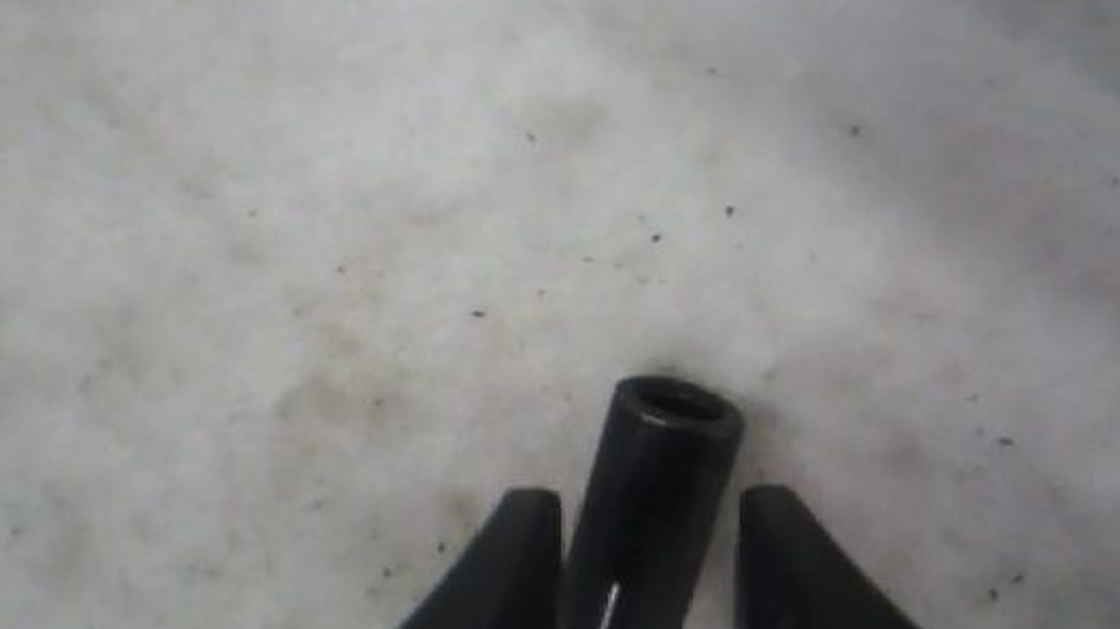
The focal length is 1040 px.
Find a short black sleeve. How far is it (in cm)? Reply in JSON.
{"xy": [655, 513], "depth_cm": 13.2}
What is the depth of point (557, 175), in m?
0.139
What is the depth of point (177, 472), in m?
0.149
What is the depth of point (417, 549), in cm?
15.0
